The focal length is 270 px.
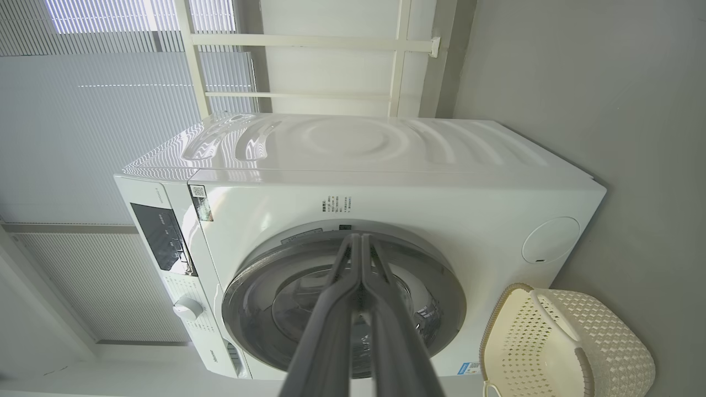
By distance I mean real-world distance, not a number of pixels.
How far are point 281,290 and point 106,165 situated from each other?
1.36 m

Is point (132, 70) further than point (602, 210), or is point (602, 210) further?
point (132, 70)

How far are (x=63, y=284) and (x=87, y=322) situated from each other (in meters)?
0.36

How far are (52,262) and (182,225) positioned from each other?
1852mm

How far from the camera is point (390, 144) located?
1.775ft

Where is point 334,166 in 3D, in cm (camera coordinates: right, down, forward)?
(-3.0, -5.0, 44.7)

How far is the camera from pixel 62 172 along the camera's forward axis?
1269 mm

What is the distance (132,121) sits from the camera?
3.875 ft

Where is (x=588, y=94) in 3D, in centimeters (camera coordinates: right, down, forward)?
(43.0, -18.7, 47.2)

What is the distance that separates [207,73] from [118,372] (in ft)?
6.85

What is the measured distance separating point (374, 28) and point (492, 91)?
20.52 inches

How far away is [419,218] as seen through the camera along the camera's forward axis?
1.401 ft

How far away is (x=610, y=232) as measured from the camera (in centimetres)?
43.2

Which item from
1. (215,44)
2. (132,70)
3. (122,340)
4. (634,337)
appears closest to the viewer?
(634,337)

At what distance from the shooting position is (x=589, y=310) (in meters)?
0.40

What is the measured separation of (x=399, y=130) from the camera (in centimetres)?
61.8

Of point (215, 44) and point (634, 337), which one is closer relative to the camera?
point (634, 337)

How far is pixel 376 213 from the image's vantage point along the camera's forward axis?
1.382 feet

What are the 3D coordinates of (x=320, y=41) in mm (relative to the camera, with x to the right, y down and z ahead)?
(-118, -582, 995)

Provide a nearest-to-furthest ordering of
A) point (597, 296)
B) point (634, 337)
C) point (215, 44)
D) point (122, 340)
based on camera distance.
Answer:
point (634, 337) < point (597, 296) < point (215, 44) < point (122, 340)

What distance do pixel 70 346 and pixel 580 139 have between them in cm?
289.3

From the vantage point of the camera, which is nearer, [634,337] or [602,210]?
[634,337]

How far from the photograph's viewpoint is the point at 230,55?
103.1 centimetres
